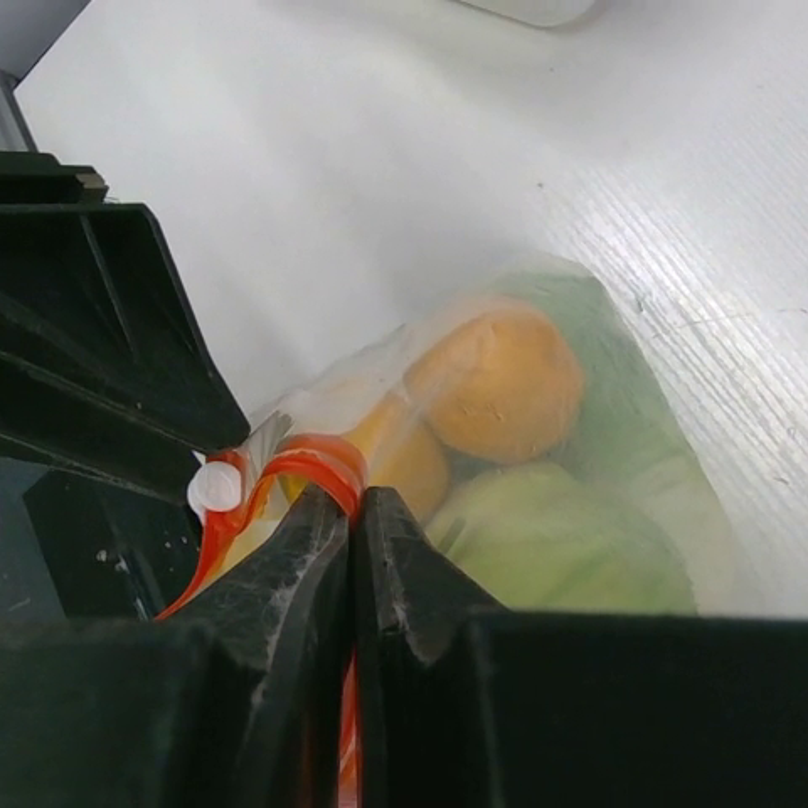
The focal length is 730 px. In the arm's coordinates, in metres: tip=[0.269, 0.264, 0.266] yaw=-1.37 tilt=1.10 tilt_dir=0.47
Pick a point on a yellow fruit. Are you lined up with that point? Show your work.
Yellow fruit: pixel (497, 379)
Going straight down, the gripper lands at: (588, 508)
Error right in the picture ≈ 0.003 m
Error up in the picture ≈ 0.039 m
Picture right, in the arm's axes = (cos(yaw), sin(yaw)) = (cos(-1.37), sin(-1.37)) = (0.199, -0.980)
Picture up, in the arm's axes = (-sin(yaw), cos(yaw)) = (0.980, 0.199)
Move = error right · picture right + error up · picture up = 0.003 · (0.199, -0.980) + 0.039 · (0.980, 0.199) = (0.039, 0.005) m
Target = tip + move = (0.269, 0.264) + (0.039, 0.005) = (0.308, 0.269) m
Distance to move = √(0.039² + 0.005²) = 0.039 m
Lined up (within 0.02 m)? 0.039 ≥ 0.02, so no
